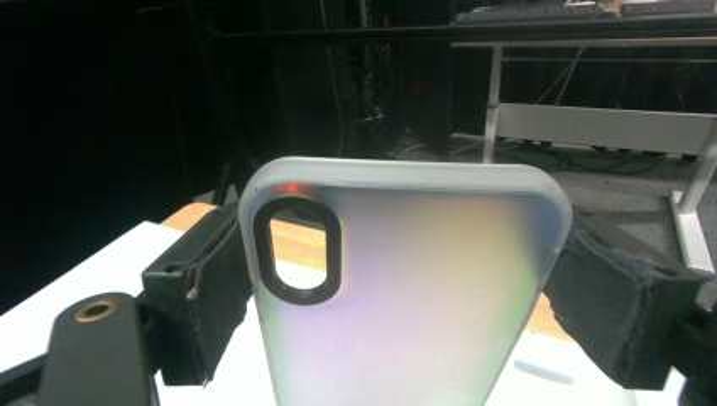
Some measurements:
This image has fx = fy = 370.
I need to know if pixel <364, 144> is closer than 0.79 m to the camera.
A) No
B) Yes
A) No

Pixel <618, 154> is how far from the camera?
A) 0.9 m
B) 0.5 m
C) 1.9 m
C) 1.9 m

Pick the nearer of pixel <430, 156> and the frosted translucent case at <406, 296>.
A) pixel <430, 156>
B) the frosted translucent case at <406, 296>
B) the frosted translucent case at <406, 296>

